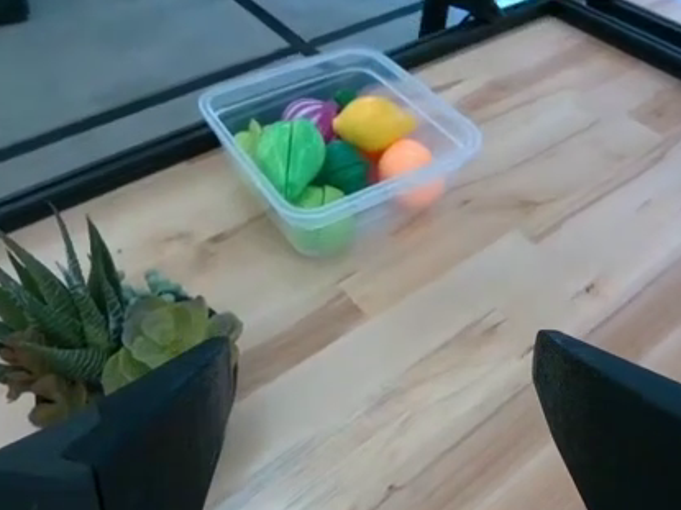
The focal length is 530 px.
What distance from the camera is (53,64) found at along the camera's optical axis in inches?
84.48

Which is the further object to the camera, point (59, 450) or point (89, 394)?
point (89, 394)

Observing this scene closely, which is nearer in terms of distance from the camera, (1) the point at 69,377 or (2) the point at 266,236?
(1) the point at 69,377

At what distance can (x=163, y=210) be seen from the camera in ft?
1.418

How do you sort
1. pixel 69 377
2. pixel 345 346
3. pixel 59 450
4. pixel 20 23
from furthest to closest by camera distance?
pixel 20 23, pixel 345 346, pixel 69 377, pixel 59 450

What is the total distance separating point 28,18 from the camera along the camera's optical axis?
2.384 metres

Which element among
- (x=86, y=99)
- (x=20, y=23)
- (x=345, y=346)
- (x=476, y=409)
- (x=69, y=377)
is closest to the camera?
(x=69, y=377)

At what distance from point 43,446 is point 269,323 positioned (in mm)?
305

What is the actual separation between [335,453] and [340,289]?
0.120 metres

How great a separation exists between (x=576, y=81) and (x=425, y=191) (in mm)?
287

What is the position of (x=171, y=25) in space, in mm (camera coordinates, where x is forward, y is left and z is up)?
(2390, 762, 1035)

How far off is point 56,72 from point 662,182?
7.447 ft

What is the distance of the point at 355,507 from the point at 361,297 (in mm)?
143

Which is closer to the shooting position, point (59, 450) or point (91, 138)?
point (59, 450)

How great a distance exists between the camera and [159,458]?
7.3cm

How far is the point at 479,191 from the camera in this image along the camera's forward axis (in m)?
0.459

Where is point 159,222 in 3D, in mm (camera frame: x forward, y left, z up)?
(424, 145, 26)

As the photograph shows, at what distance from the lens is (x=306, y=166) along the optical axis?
37.9cm

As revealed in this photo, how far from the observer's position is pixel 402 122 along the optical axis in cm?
42.7

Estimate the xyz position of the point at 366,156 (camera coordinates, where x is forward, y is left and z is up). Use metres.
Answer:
(0.423, -0.021, 0.078)

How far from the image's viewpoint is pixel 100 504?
0.194 feet

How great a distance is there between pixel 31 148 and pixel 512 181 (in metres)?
1.831

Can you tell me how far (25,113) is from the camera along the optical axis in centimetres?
193.0
